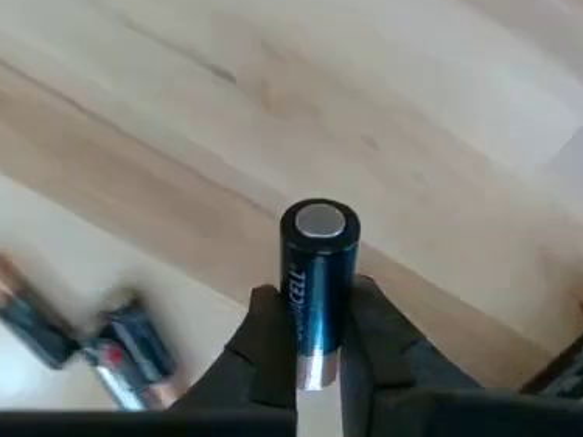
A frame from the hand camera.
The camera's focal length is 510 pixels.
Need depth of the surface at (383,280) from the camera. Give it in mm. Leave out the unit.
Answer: 176
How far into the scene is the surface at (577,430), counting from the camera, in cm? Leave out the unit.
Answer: 3.7
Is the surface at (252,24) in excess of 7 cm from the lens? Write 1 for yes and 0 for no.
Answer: 1
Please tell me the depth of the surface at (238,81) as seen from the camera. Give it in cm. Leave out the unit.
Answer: 14.9
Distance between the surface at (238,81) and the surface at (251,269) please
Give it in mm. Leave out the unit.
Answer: 64
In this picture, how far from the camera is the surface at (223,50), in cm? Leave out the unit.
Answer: 14.6
